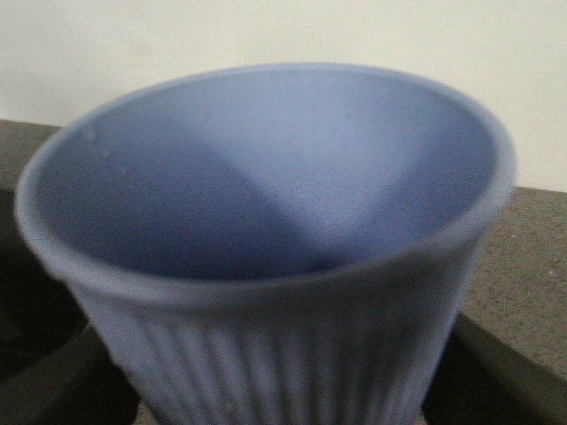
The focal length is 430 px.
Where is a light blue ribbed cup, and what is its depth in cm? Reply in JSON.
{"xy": [266, 177], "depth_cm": 12.3}
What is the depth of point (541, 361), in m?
0.28
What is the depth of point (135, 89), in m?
0.40
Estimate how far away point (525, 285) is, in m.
0.32
